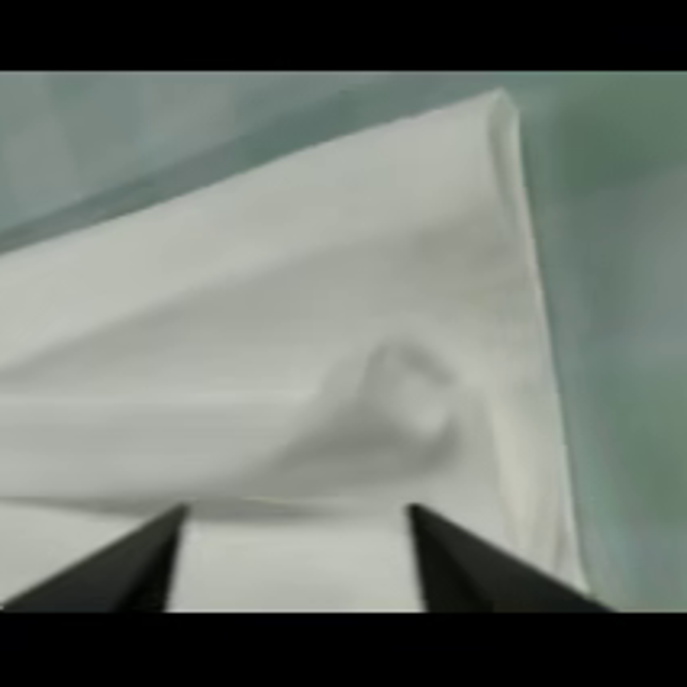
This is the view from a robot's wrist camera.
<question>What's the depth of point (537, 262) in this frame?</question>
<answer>Maybe 184 mm.</answer>
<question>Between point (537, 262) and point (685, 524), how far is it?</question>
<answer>Somewhere around 72 mm.</answer>
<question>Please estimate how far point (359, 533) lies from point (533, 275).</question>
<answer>That's roughly 105 mm.</answer>
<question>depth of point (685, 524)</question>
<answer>About 183 mm.</answer>
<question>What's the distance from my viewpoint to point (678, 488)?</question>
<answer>Its depth is about 182 mm.</answer>
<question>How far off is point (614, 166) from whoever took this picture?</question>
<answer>Depth: 168 mm.</answer>
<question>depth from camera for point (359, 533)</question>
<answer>Point (359, 533) sits about 241 mm away.</answer>
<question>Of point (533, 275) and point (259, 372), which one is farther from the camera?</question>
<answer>I'd go with point (259, 372).</answer>
